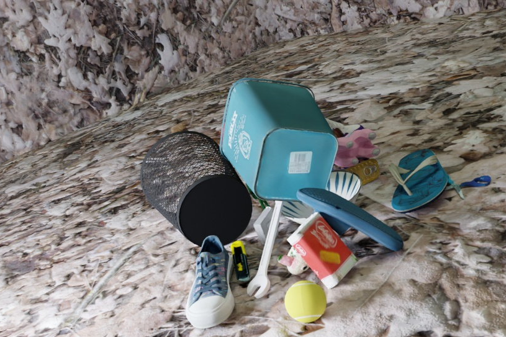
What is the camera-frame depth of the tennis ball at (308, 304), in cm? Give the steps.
Edge pixels: (305, 280), (305, 323)
Actual span parallel to the image plane: about 6.7 cm
Span in the image = 323 - 280 = 43 px
Focal length: about 570 px
Distance from the camera = focal length * actual span / span in the image = 570 * 6.7 / 43 = 88.8 cm
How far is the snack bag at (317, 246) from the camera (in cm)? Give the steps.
Edge pixels: (301, 224), (345, 275)
Actual span parallel to the image plane: about 11.6 cm
Span in the image = sqrt((345 - 301)^2 + (275 - 224)^2) = 67 px
Distance from the camera = focal length * actual span / span in the image = 570 * 11.6 / 67 = 98.7 cm
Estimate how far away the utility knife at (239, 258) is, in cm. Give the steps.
Edge pixels: (236, 240), (244, 282)
Actual span parallel to the image plane: about 8.3 cm
Span in the image = sqrt((244 - 236)^2 + (282 - 240)^2) = 43 px
Distance from the camera = focal length * actual span / span in the image = 570 * 8.3 / 43 = 110.0 cm
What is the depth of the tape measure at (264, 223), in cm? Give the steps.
Edge pixels: (270, 206), (259, 242)
Actual span parallel to the image plane: about 7.7 cm
Span in the image = sqrt((270 - 259)^2 + (242 - 206)^2) = 38 px
Distance from the camera = focal length * actual span / span in the image = 570 * 7.7 / 38 = 115.5 cm
